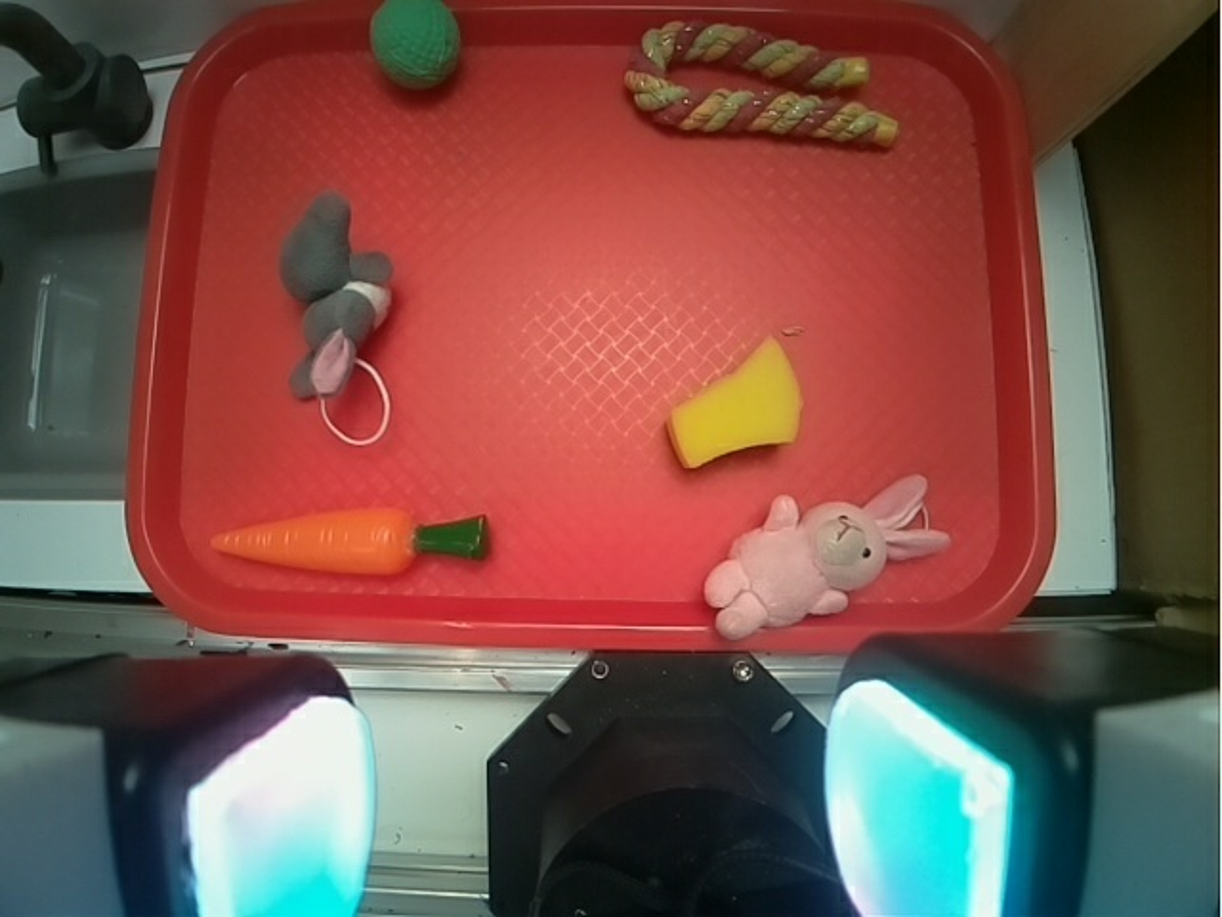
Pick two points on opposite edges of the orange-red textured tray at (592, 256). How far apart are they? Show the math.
Physical span ≈ 40.5 cm
Opposite edges: (142, 326), (1041, 326)
Apparent span = 1041 − 142 = 899 px
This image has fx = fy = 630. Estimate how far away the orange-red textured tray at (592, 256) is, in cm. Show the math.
Depth = focal length × physical span ÷ apparent span = 630 × 40.5 ÷ 899 = 28.4 cm
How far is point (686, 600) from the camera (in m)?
0.275
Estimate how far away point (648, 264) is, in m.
0.286
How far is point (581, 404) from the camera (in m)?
0.282
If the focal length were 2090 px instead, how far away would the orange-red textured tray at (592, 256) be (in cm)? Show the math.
Depth = focal length × physical span ÷ apparent span = 2090 × 40.5 ÷ 899 = 94.2 cm
